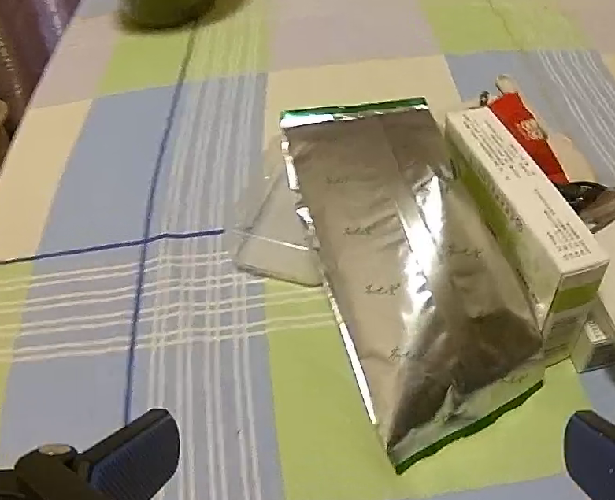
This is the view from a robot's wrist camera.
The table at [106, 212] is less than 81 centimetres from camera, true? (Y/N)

Y

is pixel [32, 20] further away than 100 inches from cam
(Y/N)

N

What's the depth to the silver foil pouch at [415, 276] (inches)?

9.8 inches

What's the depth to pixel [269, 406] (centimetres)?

26.7 centimetres

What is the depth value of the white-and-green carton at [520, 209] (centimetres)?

24.2 centimetres

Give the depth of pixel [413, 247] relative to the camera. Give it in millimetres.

253 millimetres

